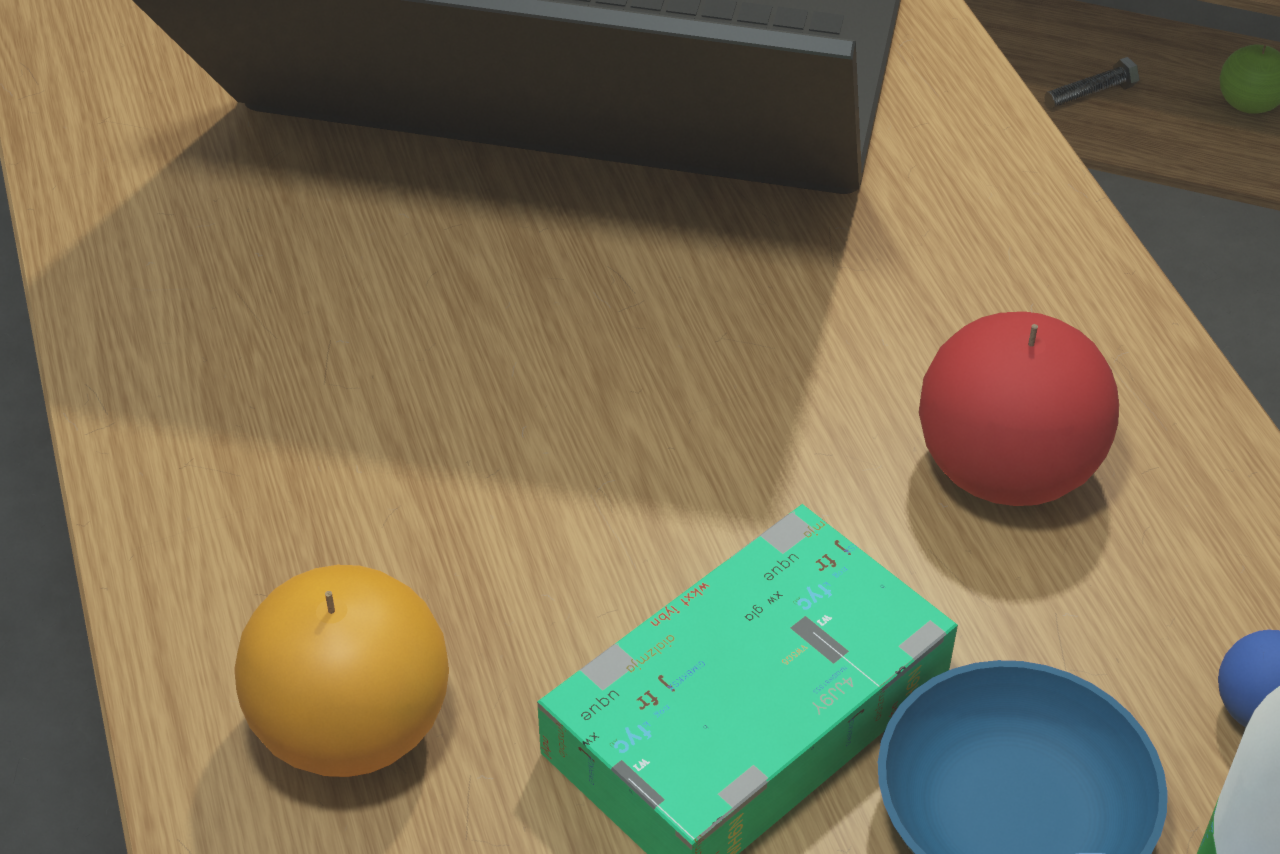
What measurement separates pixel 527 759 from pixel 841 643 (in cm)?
12.7

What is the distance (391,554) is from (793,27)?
38.7cm

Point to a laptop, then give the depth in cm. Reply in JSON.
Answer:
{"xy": [570, 75], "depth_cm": 87.9}

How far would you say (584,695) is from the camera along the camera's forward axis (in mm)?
748

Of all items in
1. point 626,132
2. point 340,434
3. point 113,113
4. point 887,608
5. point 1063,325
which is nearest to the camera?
point 887,608

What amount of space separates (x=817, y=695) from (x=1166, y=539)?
0.618ft

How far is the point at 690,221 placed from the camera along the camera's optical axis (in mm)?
977

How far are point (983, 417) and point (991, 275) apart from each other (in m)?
0.161

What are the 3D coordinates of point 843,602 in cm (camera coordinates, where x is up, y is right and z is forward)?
(-6.7, 7.8, 77.7)

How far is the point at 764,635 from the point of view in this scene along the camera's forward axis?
2.515 feet

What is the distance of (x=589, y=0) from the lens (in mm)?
1075

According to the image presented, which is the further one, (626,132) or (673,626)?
(626,132)

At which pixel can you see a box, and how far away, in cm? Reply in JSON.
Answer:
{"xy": [744, 690], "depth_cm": 75.0}

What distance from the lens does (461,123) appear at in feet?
3.252

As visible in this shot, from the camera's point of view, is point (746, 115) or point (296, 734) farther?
point (746, 115)

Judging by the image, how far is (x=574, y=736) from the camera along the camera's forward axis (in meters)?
0.737

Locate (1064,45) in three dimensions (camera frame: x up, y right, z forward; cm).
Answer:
(45.3, 50.4, 241.7)

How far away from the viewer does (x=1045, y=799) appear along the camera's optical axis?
0.755 m

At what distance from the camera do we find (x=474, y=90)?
92.9cm
